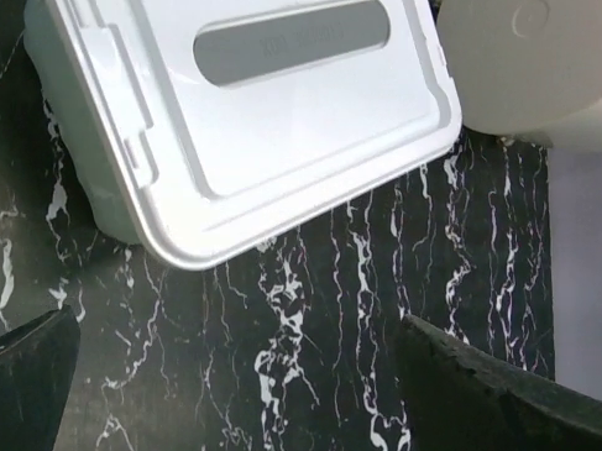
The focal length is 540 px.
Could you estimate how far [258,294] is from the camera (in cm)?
49.4

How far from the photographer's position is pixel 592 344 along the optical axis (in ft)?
2.671

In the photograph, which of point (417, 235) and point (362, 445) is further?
point (417, 235)

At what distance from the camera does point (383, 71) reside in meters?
0.390

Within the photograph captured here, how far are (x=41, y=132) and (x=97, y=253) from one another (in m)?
0.099

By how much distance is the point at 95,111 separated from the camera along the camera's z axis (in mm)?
264

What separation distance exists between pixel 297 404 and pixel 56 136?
0.326 m

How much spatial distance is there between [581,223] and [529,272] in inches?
4.66

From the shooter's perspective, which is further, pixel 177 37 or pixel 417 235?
pixel 417 235

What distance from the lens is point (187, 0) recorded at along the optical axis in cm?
29.2

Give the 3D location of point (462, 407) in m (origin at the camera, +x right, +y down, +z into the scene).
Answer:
(0.030, 0.034, 0.103)

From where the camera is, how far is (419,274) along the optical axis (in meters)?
0.643

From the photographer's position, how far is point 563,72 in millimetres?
545

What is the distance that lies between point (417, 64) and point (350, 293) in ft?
0.813

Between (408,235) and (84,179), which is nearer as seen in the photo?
(84,179)

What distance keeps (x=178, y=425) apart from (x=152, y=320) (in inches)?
3.64

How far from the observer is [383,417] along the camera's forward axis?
58.8 cm

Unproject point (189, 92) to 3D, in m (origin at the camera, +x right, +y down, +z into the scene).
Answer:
(-0.061, -0.072, 0.288)

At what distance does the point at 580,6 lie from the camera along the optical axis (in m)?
0.536

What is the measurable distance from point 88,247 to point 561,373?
740 millimetres

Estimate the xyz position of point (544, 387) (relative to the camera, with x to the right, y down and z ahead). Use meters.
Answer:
(0.040, 0.027, 0.092)

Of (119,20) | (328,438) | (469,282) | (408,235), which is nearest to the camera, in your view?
(119,20)

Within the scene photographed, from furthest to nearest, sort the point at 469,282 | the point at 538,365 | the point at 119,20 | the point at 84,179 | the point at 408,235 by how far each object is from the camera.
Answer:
the point at 538,365
the point at 469,282
the point at 408,235
the point at 84,179
the point at 119,20
